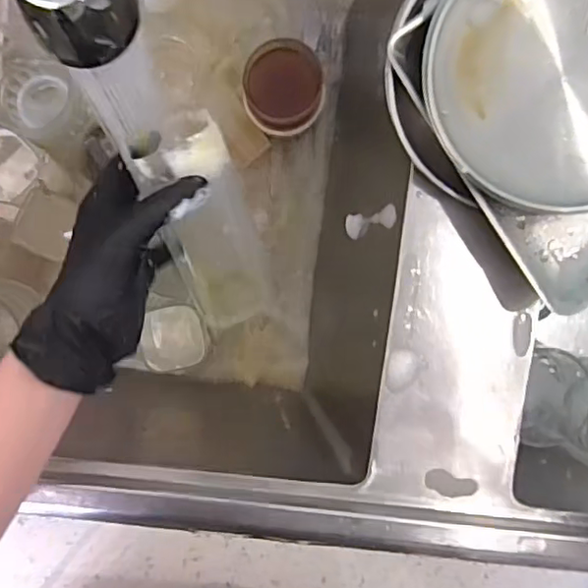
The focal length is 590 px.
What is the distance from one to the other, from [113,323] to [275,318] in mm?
345

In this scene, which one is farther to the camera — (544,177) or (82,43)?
(544,177)

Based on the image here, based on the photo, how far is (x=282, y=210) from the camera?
0.671 meters

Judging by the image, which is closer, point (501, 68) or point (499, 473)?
point (501, 68)

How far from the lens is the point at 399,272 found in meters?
0.410

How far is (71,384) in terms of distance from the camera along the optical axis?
32.3 centimetres

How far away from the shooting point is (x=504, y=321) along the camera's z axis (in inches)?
16.76

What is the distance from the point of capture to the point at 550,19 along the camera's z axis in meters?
0.379

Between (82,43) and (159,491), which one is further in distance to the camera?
(159,491)

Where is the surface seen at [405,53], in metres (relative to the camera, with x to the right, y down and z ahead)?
(0.068, -0.151, 0.384)

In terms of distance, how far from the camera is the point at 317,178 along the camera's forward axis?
0.675 meters

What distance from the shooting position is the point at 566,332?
28.16 inches

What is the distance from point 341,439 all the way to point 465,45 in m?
0.296

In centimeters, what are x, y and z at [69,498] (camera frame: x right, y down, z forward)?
(-14.7, 13.3, 37.1)

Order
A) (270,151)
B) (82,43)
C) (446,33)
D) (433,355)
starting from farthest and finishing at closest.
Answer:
1. (270,151)
2. (433,355)
3. (446,33)
4. (82,43)

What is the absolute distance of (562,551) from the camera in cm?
42.1

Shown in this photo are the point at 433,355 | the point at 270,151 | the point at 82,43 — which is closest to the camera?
the point at 82,43

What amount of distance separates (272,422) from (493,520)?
8.14 inches

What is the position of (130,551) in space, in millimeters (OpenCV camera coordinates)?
(-110, 172, 383)

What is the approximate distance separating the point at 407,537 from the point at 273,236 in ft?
1.184

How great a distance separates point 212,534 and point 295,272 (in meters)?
0.342

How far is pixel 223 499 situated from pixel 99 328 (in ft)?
0.494

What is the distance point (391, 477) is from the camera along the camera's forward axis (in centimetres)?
40.6
